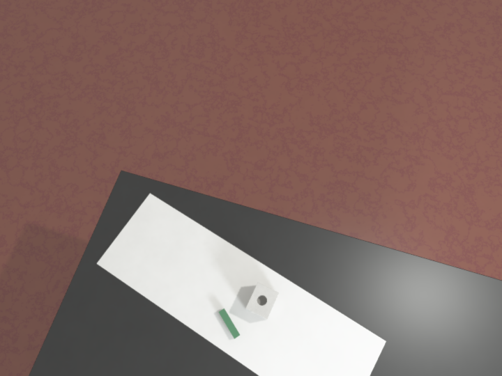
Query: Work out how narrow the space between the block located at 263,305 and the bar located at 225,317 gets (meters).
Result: 0.041 meters
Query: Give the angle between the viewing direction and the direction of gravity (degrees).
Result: 20°
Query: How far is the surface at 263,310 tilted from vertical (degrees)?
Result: 90°
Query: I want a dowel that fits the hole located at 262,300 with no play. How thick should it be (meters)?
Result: 0.023 meters
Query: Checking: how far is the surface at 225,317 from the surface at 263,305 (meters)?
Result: 0.092 meters
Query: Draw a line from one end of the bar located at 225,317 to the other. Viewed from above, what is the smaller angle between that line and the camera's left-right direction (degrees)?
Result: 57°
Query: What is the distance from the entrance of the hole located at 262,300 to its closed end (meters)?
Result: 0.023 meters
